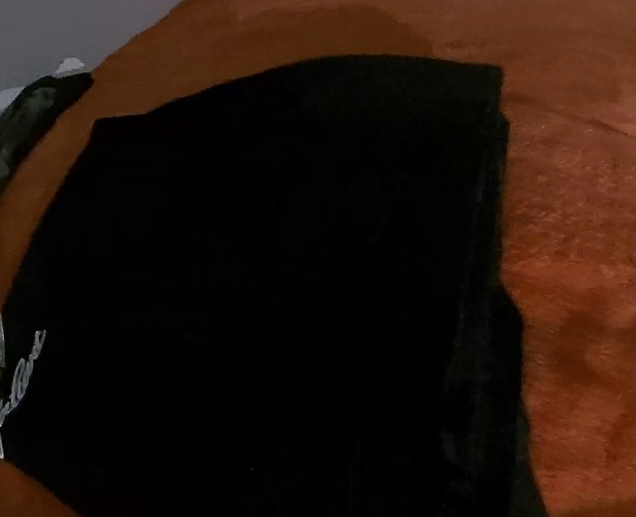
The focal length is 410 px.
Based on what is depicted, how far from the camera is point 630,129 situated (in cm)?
17.1

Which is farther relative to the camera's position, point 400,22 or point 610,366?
point 400,22

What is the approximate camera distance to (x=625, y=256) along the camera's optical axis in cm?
12.4

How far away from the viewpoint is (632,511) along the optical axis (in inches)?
2.92

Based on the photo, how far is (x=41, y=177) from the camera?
43.6cm

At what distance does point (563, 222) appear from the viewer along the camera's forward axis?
14.4 cm

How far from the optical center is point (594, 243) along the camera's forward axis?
133mm

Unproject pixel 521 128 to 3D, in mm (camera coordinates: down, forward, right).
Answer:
(-75, 191, 105)

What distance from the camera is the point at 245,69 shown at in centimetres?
37.7

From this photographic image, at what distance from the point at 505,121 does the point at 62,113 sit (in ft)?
2.40

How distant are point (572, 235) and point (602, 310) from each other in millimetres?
36

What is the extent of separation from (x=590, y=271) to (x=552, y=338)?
1.32 inches

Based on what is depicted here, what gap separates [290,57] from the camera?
14.18 inches

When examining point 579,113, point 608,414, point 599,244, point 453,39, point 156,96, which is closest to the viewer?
point 608,414

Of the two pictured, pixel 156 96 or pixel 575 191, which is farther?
pixel 156 96

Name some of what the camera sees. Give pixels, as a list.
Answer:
- garment (261, 292)

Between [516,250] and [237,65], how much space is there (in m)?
0.37

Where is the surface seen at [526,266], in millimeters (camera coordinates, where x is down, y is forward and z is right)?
(0, 137, 77)
